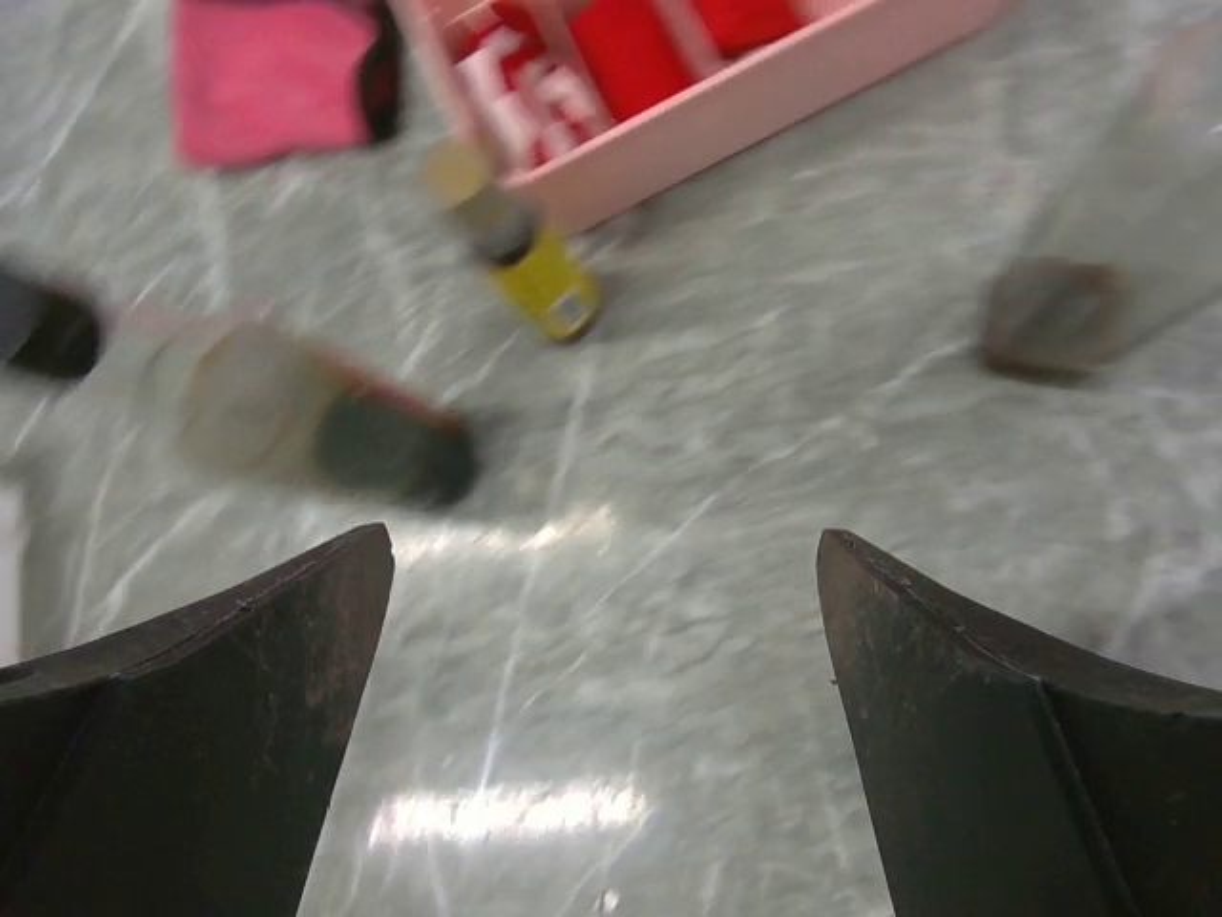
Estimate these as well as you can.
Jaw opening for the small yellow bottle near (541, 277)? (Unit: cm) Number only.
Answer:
3.0
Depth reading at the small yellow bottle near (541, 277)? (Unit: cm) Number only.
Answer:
34.6
